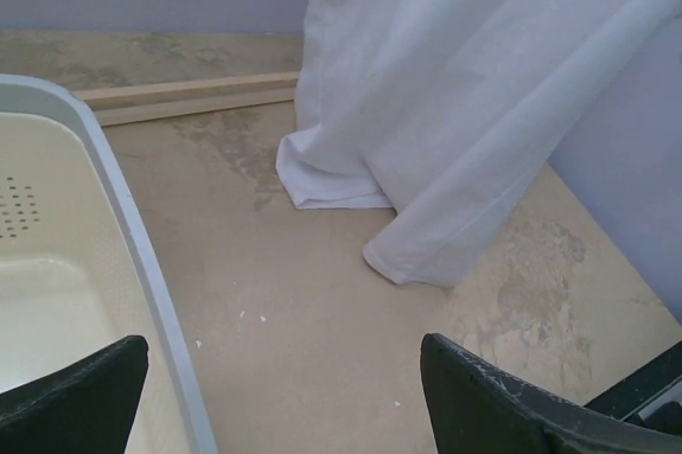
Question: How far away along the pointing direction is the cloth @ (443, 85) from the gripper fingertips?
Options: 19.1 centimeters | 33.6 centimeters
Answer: 33.6 centimeters

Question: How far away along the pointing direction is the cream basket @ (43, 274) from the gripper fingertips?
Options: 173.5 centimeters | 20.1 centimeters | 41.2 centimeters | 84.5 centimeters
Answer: 20.1 centimeters

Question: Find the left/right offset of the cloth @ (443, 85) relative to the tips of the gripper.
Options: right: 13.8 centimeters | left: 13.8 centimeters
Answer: right: 13.8 centimeters

